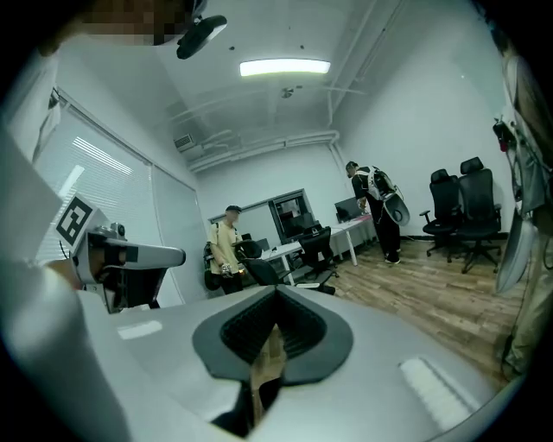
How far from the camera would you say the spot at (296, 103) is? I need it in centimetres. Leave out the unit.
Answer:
226
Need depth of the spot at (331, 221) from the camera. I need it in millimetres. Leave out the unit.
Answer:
2892
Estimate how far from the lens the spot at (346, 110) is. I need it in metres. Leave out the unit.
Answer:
2.32
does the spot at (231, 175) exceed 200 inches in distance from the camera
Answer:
No
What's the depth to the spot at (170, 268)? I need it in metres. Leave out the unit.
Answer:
1.14
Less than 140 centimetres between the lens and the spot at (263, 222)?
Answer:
No
